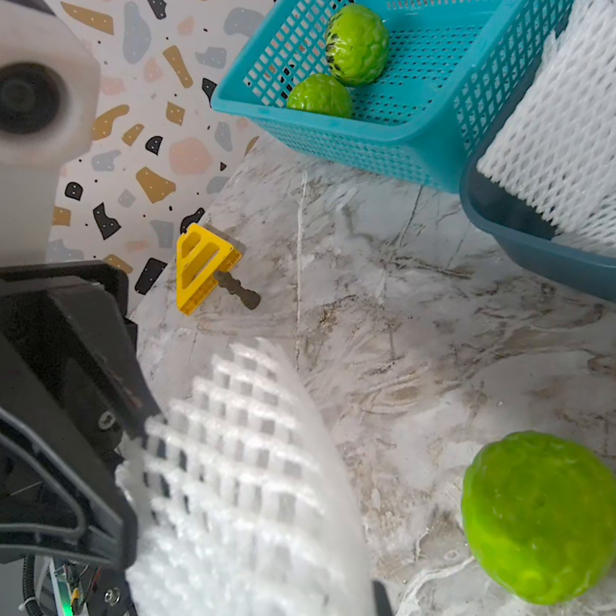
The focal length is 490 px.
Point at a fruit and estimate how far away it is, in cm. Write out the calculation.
Position in the image: (542, 495)
Opposite edges: (494, 579), (587, 450)
Size in the image = sqrt((587 - 494)**2 + (579 - 450)**2) = 159 px
Actual size ~ 7.0 cm
Distance = focal length * actual size / size in the image = 490 * 7.0 / 159 = 21.6 cm
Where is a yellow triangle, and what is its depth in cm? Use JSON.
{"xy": [205, 255], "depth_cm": 60.4}
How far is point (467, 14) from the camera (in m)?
0.52
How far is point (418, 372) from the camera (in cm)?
35.9
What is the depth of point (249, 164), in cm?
65.9
